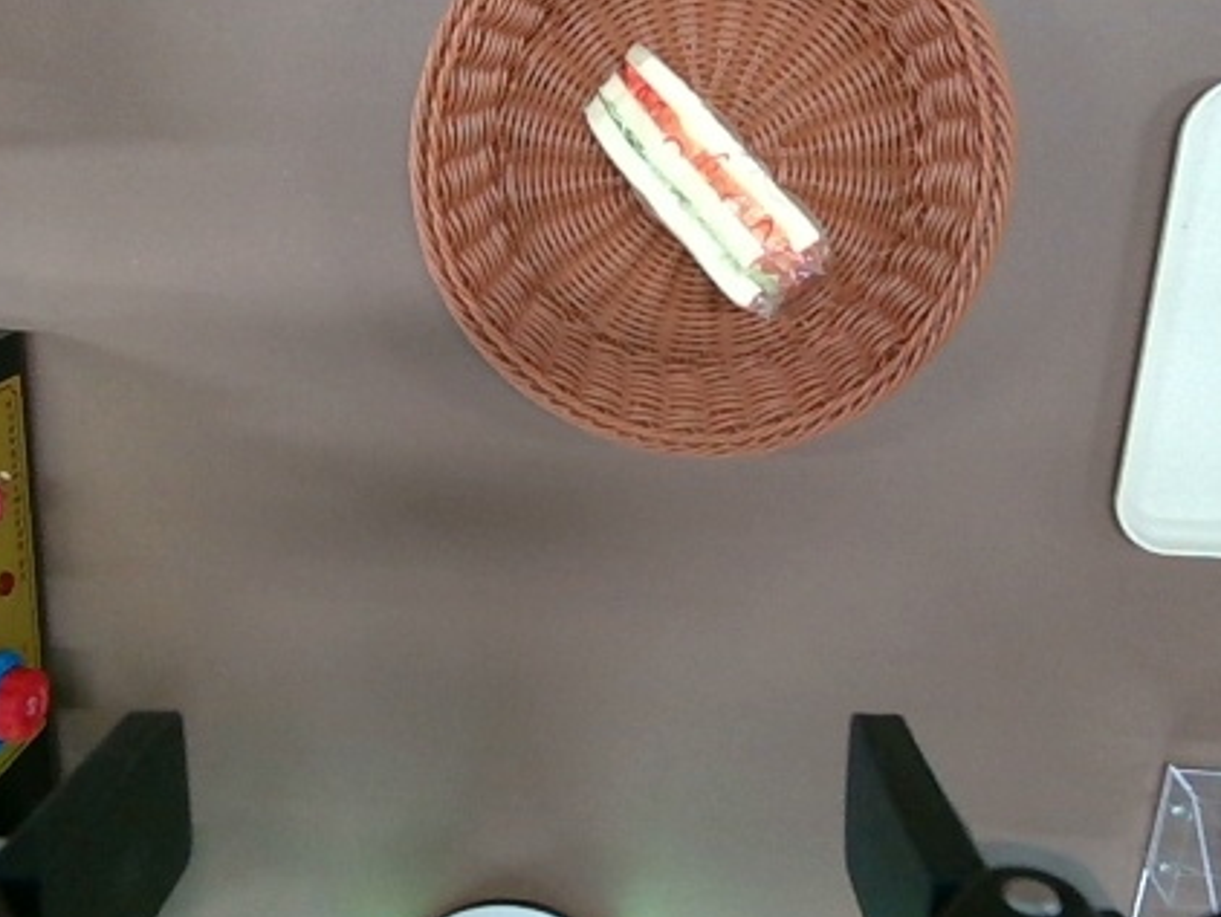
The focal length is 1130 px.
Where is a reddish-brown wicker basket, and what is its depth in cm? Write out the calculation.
Pixel: (545, 342)
Opposite edges: (412, 150), (1014, 150)
Size in the image = 1014 - 412 = 602 px
True size ≈ 28.8 cm
Distance = focal length · true size / size in the image = 1130 · 28.8 / 602 = 54.1 cm
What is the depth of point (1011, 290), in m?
0.605
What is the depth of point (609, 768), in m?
0.699
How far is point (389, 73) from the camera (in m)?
0.591
